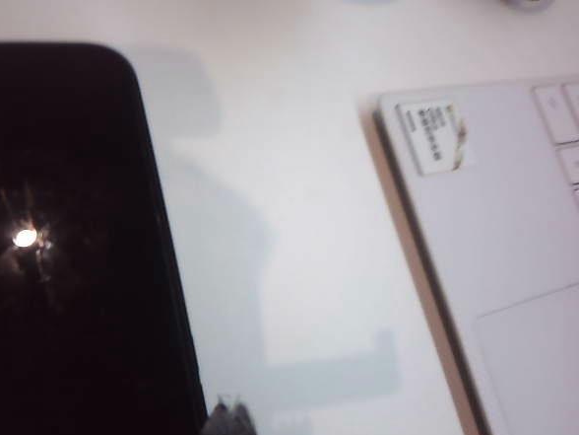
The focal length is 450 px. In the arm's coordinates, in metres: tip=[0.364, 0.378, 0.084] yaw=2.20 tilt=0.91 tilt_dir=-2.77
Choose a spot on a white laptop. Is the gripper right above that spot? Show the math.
White laptop: pixel (500, 256)
Where the gripper would land: (201, 402)
Gap right in the picture ≈ 0.114 m
Gap up in the picture ≈ 0.054 m
Picture right, in the arm's axes = (cos(yaw), sin(yaw)) = (cos(2.20), sin(2.20)) = (-0.589, 0.808)
Picture up, in the arm's axes = (-sin(yaw), cos(yaw)) = (-0.808, -0.589)
Move = gap right × picture right + gap up × picture up = 0.114 × (-0.589, 0.808) + 0.054 × (-0.808, -0.589) = (-0.111, 0.060) m
Goal = tip + move = (0.364, 0.378) + (-0.111, 0.060) = (0.253, 0.438) m
Length of the move = √((-0.111)² + 0.060²) = 0.126 m
Lined up (within 0.02 m)? 0.126 ≥ 0.02, so no
